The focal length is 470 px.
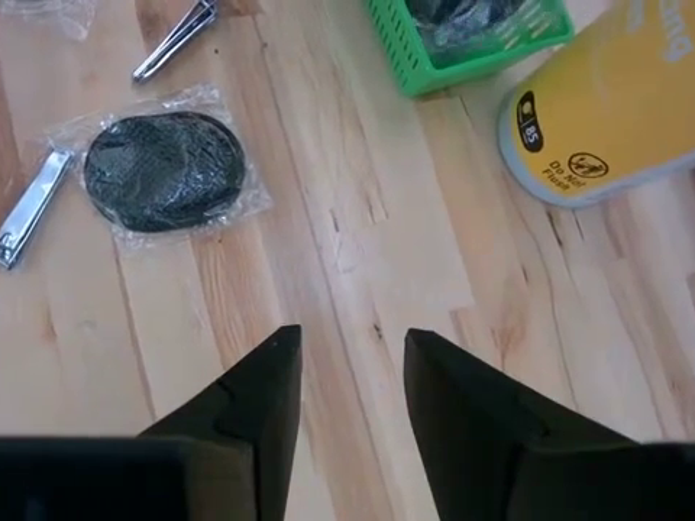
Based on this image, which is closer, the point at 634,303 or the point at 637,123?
the point at 637,123

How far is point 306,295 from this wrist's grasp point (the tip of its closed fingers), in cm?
19.3

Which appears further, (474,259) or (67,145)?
(474,259)

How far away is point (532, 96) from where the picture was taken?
319mm

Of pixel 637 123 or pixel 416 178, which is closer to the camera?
pixel 637 123

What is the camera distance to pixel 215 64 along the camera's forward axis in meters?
0.309

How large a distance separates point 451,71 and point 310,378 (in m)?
0.205

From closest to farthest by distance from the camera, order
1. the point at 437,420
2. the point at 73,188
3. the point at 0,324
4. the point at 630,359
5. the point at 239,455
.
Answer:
1. the point at 239,455
2. the point at 437,420
3. the point at 0,324
4. the point at 73,188
5. the point at 630,359

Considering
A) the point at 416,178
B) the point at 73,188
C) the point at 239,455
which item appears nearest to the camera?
the point at 239,455

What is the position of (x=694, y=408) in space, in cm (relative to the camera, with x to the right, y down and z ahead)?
(25.4, 10.9, 36.5)

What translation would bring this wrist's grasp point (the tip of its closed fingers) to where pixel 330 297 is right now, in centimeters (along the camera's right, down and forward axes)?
(-1.3, 0.5, 19.5)

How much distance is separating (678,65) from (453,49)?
0.132 m

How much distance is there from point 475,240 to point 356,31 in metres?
0.174

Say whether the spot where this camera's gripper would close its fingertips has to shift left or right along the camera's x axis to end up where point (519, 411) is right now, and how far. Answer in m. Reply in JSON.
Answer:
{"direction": "right", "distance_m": 0.023}

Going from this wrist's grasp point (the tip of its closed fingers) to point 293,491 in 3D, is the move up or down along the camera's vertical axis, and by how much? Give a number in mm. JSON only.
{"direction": "down", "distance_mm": 120}

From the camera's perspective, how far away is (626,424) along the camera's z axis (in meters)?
0.348

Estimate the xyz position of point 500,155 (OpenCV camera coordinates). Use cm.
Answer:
(11.1, -7.7, 35.6)

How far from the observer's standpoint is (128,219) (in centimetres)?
26.8

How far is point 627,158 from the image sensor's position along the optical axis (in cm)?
28.2

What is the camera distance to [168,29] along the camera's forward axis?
0.996 feet

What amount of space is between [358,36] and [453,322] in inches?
8.41

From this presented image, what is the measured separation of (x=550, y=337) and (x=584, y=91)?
0.540 feet

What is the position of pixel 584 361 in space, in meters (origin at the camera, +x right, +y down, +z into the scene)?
(0.167, 0.072, 0.347)

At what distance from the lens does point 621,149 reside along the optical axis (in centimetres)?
27.7

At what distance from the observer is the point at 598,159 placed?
0.294 m

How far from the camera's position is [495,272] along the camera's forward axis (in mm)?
340

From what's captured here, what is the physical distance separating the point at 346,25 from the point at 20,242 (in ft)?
0.852
